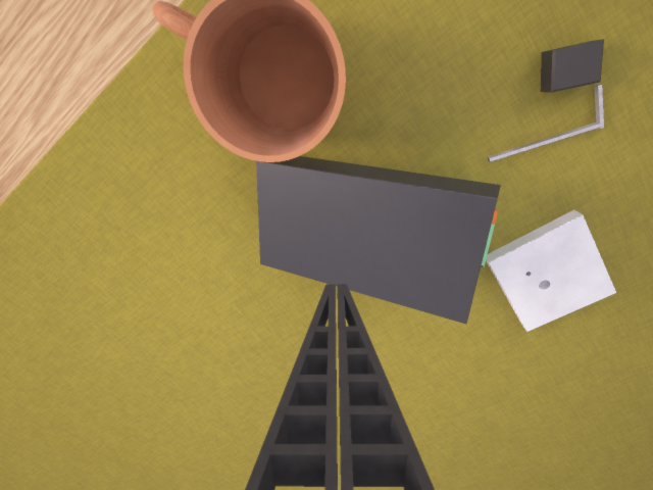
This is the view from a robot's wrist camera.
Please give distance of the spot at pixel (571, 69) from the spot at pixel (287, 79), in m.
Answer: 0.18
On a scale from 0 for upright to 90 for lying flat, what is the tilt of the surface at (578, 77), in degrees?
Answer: 90
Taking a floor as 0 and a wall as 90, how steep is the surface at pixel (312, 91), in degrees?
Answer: 0
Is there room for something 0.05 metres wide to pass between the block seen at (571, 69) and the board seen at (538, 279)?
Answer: Yes.
